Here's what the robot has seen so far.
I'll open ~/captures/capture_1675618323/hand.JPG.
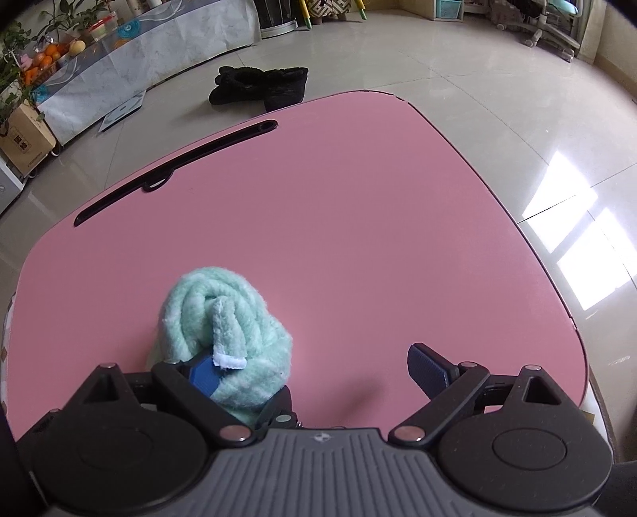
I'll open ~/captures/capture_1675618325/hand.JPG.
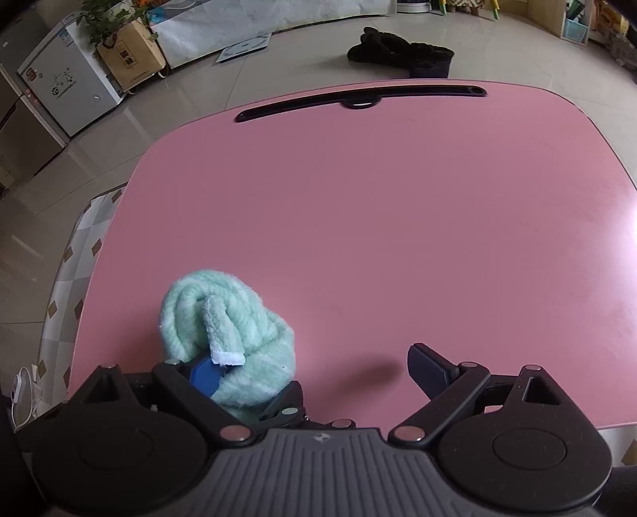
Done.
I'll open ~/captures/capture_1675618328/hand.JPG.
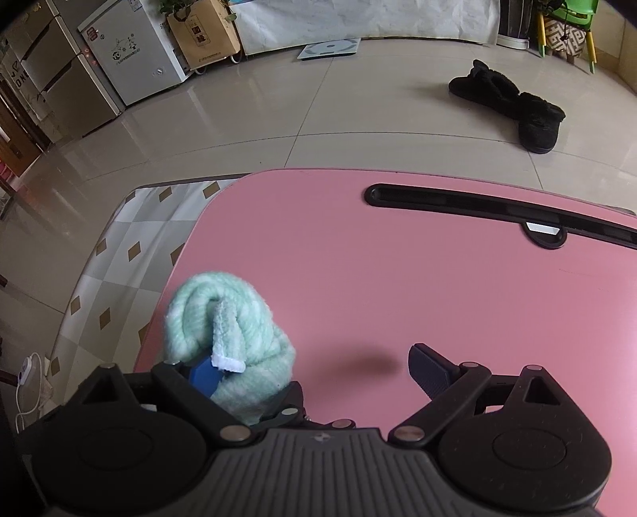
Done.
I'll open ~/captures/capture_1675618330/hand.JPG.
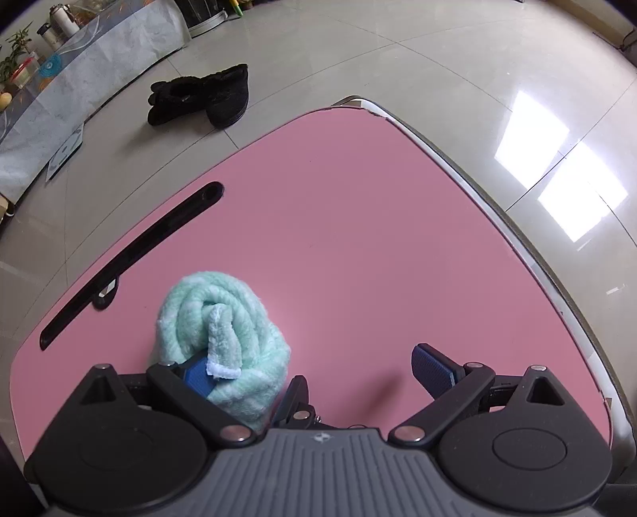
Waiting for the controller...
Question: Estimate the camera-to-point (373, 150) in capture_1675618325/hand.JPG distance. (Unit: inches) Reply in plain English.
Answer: Estimated at 9.3in.

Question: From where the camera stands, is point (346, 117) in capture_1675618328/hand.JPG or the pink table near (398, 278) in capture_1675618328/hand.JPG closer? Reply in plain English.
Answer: The pink table near (398, 278) in capture_1675618328/hand.JPG is the nearer one.

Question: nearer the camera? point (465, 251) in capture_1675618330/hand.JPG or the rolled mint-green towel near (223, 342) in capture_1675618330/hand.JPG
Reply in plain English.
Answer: It's the rolled mint-green towel near (223, 342) in capture_1675618330/hand.JPG.

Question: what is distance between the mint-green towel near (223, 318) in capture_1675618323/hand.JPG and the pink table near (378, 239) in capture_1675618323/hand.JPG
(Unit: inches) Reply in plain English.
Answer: Around 5.2in.

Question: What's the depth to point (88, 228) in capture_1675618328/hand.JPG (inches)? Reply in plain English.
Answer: Looks like 31.0in.

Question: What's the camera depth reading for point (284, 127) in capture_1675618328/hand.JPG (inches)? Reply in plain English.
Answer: 29.9in.

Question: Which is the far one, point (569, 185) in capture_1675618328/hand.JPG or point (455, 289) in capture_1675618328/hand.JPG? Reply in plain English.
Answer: Point (569, 185) in capture_1675618328/hand.JPG is farther.

